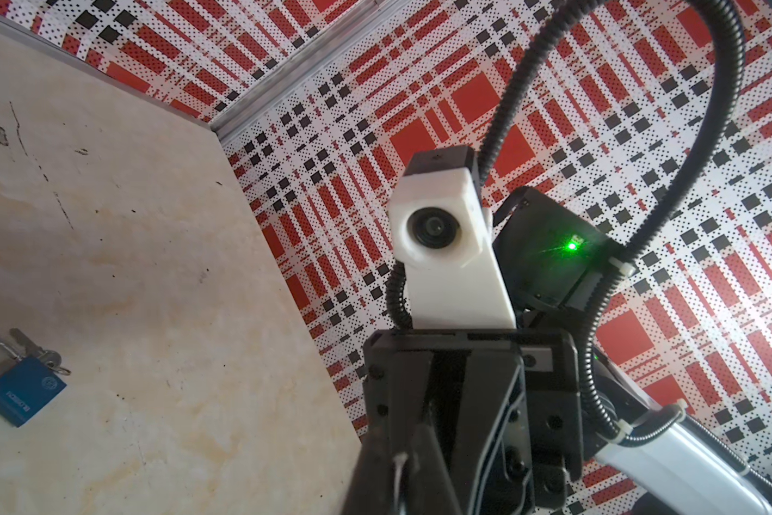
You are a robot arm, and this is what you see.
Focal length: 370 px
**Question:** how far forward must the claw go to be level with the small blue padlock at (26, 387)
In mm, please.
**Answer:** 137 mm

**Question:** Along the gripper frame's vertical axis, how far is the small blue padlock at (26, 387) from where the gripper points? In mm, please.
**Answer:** down by 120 mm

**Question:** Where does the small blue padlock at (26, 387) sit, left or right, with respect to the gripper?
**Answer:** left

